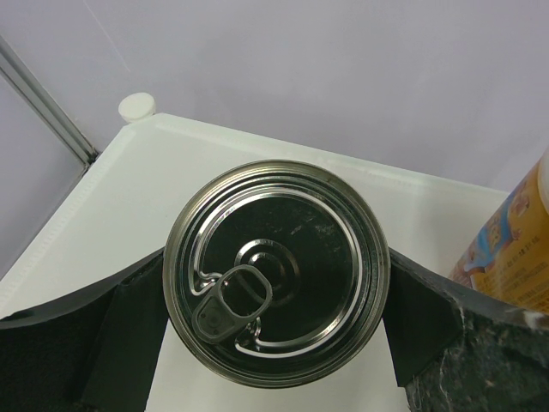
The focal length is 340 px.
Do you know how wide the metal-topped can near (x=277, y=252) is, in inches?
About 2.6 inches.
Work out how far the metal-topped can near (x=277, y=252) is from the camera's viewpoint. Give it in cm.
Estimated at 10.6 centimetres.
